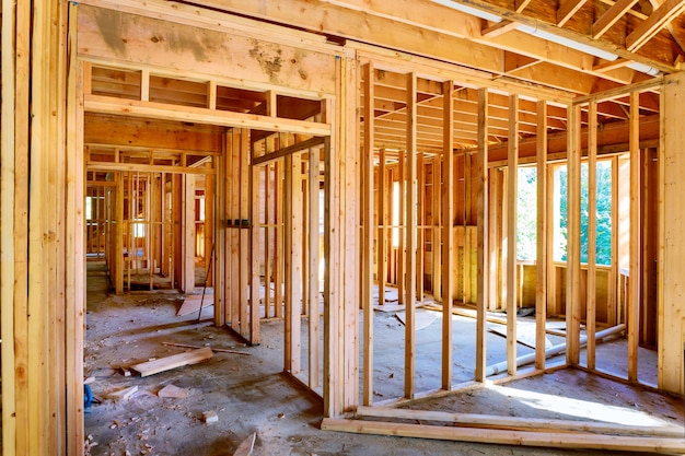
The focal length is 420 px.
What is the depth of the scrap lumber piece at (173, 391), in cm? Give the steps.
Opposite edges: (158, 391), (188, 392)
Actual size ≈ 28.1 cm
Size in pixels = √((188 − 158)² + (392 − 391)²) = 30 px
Depth = focal length × actual size ÷ size in pixels = 420 × 28.1 ÷ 30 = 393.4 cm
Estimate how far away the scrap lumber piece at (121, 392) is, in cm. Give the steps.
Opposite edges: (108, 397), (138, 388)
Actual size ≈ 28.3 cm
Size in pixels = √((138 − 108)² + (397 − 388)²) = 31 px
Depth = focal length × actual size ÷ size in pixels = 420 × 28.3 ÷ 31 = 383.4 cm
